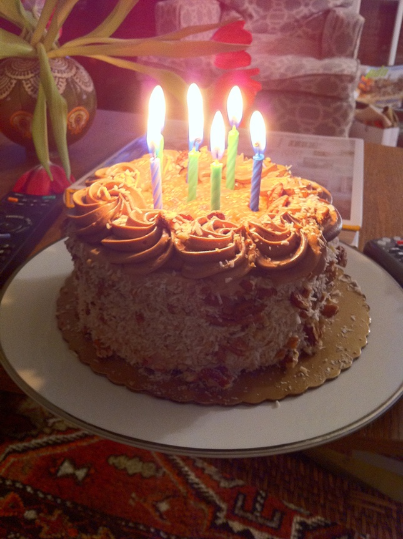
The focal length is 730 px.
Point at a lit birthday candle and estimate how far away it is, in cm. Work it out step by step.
Pixel: (154, 148)
Endpoints: (154, 95), (157, 208)
Apparent size = √((157 - 154)² + (208 - 95)²) = 113 px
Actual size ≈ 8.8 cm
Distance from the camera = focal length × actual size / apparent size = 730 × 8.8 / 113 = 56.8 cm
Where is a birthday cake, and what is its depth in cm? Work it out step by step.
Pixel: (203, 272)
Endpoints: (75, 267), (338, 272)
Apparent size = √((338 - 75)² + (272 - 267)²) = 263 px
Actual size ≈ 19.4 cm
Distance from the camera = focal length × actual size / apparent size = 730 × 19.4 / 263 = 53.8 cm
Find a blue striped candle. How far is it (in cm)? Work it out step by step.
Pixel: (257, 158)
Endpoints: (254, 210), (258, 111)
Apparent size = √((258 - 254)² + (210 - 111)²) = 99 px
Actual size ≈ 7.6 cm
Distance from the camera = focal length × actual size / apparent size = 730 × 7.6 / 99 = 56.0 cm
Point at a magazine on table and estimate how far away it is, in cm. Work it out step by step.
Pixel: (287, 152)
Endpoints: (127, 145), (362, 177)
Apparent size = √((362 - 127)² + (177 - 145)²) = 237 px
Actual size ≈ 28.5 cm
Distance from the camera = focal length × actual size / apparent size = 730 × 28.5 / 237 = 87.8 cm
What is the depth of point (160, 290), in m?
0.52
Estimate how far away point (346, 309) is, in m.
0.60
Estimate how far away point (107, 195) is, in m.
0.57
